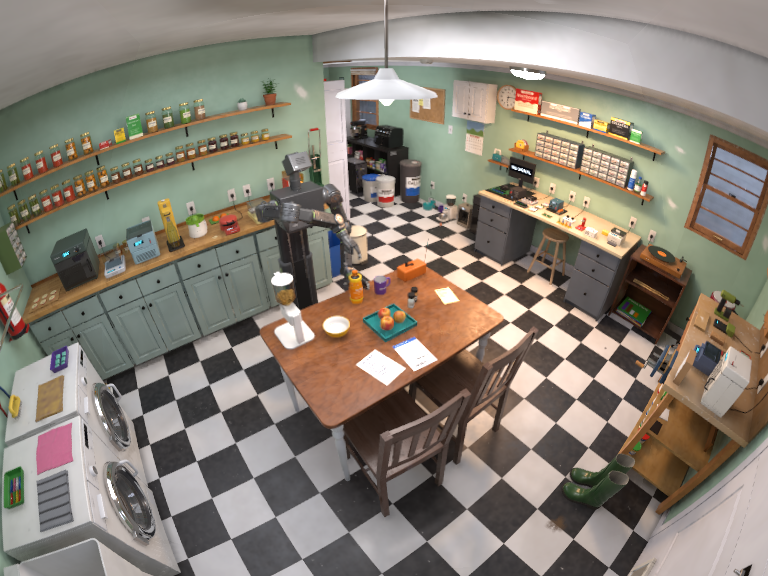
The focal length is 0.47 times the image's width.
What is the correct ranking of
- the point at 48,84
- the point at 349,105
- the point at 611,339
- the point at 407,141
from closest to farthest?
the point at 48,84 → the point at 611,339 → the point at 407,141 → the point at 349,105

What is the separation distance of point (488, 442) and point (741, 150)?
10.421ft

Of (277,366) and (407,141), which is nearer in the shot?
(277,366)

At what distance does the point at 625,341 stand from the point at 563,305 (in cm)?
73.7

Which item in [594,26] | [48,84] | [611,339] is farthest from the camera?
[611,339]

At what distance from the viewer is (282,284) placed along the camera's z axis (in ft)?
5.513

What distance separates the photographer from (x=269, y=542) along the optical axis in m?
1.584

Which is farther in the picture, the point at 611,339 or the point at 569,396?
the point at 611,339

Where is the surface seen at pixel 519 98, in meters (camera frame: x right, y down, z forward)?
(1.442, -2.017, 3.293)

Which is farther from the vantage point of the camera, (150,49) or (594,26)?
(150,49)

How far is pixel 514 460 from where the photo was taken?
2011 millimetres

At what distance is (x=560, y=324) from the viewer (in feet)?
10.070

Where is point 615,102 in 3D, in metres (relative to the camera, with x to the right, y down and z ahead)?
(2.205, -1.767, 2.627)

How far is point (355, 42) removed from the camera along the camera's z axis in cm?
225.3

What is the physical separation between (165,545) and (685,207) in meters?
4.667

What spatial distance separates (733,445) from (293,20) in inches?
132.46

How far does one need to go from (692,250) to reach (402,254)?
3.126 meters

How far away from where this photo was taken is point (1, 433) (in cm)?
102.0

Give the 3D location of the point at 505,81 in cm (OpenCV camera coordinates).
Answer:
(139.4, -237.0, 351.5)

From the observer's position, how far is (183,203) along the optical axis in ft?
8.931

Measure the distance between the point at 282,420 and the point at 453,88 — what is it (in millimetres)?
4059

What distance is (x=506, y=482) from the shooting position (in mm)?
1889

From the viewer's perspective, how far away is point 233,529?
162.2 cm
